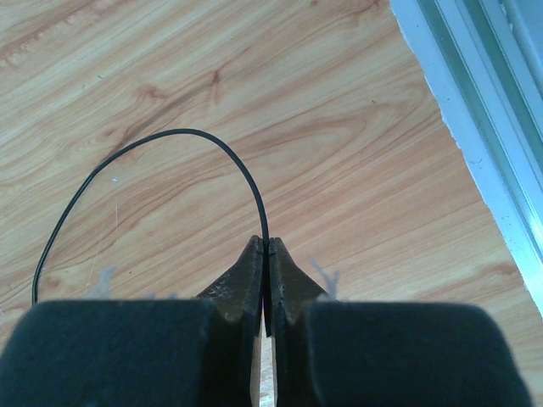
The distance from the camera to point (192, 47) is 7.5 inches.
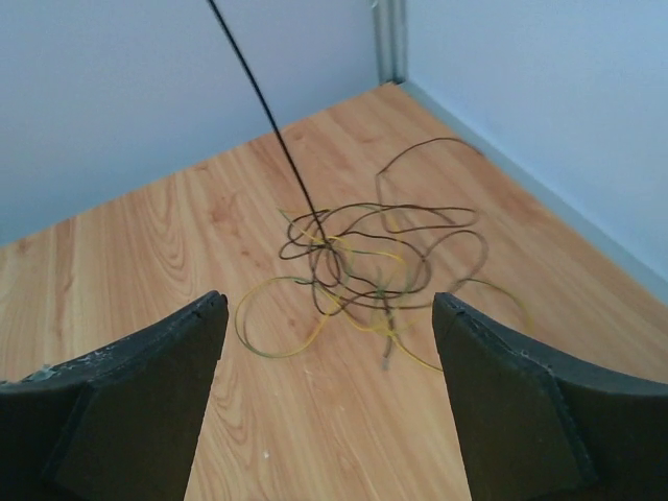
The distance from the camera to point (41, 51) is 16.1 inches.
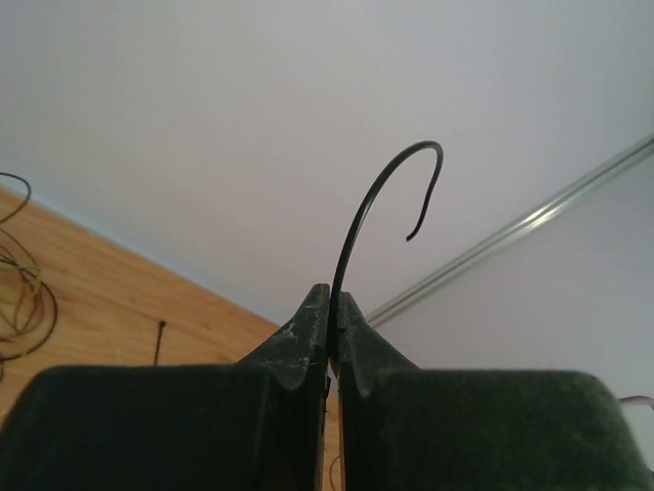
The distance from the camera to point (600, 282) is 32.1 inches.
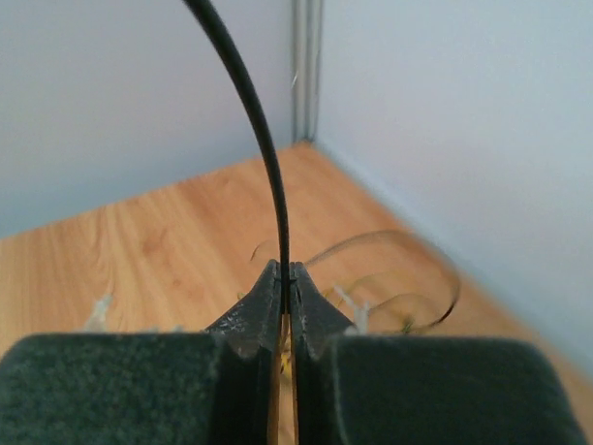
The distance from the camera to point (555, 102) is 11.3 inches.
